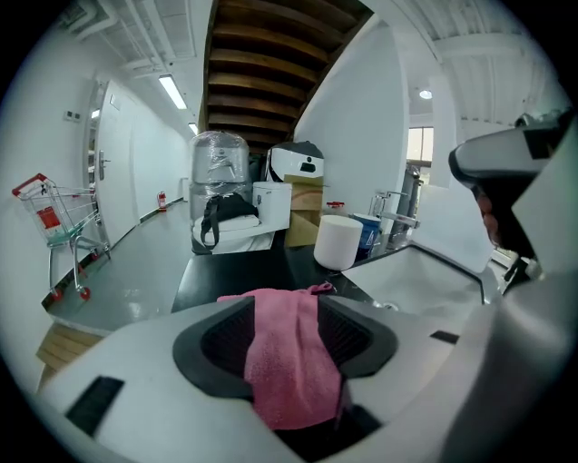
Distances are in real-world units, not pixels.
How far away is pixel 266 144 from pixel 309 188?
1.621 metres

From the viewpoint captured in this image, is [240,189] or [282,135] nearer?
[240,189]

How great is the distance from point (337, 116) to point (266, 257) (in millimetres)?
1659

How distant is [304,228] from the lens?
88.8 cm

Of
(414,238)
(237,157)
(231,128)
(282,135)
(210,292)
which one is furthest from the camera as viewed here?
(282,135)

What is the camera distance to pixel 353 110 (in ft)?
3.183

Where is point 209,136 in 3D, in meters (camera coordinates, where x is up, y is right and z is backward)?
(0.764, -0.642, -0.873)

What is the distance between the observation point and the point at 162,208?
2382 mm

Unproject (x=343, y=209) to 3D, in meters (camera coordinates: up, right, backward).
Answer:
(0.209, 0.512, -1.226)

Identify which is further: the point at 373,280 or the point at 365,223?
the point at 365,223

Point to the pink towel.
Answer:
(289, 362)

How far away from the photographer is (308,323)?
13.8 cm

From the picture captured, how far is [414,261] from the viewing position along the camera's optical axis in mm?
335

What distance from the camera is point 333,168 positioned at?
135.9 cm

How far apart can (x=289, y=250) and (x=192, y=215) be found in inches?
42.79

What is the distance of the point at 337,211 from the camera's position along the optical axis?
1.146 metres

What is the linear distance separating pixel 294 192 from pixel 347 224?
2.713 ft

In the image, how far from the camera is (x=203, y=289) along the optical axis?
0.180 m
